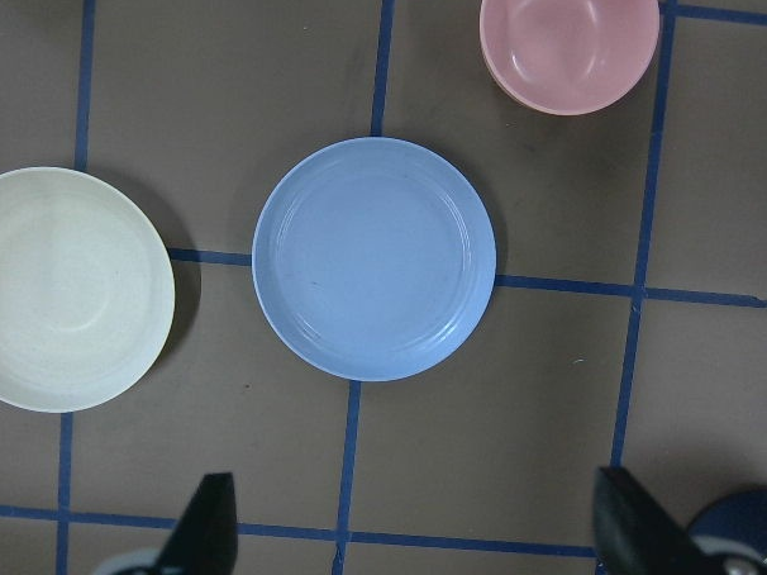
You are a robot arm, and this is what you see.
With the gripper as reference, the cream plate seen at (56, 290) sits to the left.
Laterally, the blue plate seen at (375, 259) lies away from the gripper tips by 6 mm left.
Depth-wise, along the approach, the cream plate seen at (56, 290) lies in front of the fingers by 338 mm.
